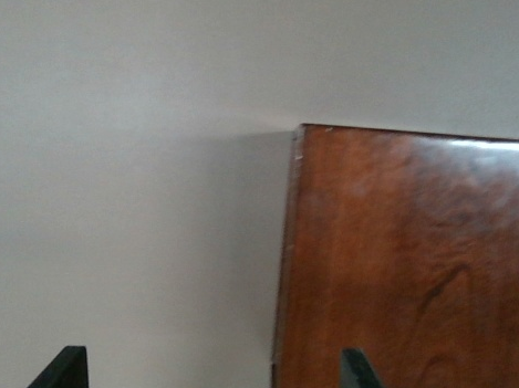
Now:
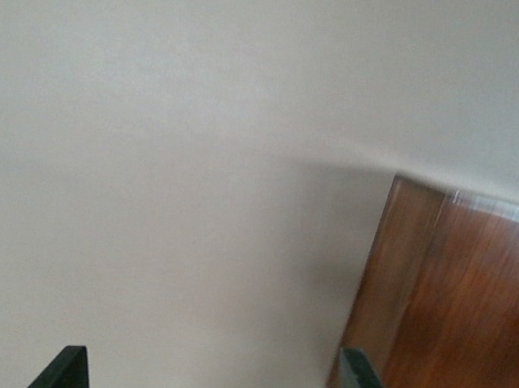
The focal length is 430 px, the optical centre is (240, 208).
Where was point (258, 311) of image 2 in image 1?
[188, 299]
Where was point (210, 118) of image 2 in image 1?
[101, 115]
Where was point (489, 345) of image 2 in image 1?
[378, 274]
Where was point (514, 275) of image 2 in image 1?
[384, 198]
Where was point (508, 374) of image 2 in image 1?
[404, 299]
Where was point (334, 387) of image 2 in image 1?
[276, 360]
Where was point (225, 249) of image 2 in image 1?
[142, 243]
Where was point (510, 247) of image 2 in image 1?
[374, 169]
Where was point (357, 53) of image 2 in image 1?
[228, 23]
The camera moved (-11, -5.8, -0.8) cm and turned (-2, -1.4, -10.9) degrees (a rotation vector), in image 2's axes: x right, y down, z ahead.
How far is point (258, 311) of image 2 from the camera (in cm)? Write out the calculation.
In image 1: (188, 299)
Lens distortion: small
Corrected for the turn = (188, 299) rotated by (2, 1.4, 10.9) degrees = (184, 273)
Shift in x = 184 - 258 = -74 px
Pixels from centre = 184 - 240 = -56 px
Depth = (focal length * move right - pixels from centre * move ahead) / shift = (430 * (-11) - (-56) * (-0.8)) / (-74) = (-4730 - 44.8) / (-74) = -4774.8 / (-74) = 64.5 cm
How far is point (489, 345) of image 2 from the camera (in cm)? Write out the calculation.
In image 1: (378, 274)
Lens distortion: small
Corrected for the turn = (378, 274) rotated by (2, 1.4, 10.9) degrees = (375, 285)
Shift in x = 375 - 489 = -114 px
Pixels from centre = 375 - 240 = 135 px
Depth = (focal length * move right - pixels from centre * move ahead) / shift = (430 * (-11) - 135 * (-0.8)) / (-114) = (-4730 - (-108)) / (-114) = -4622 / (-114) = 40.5 cm
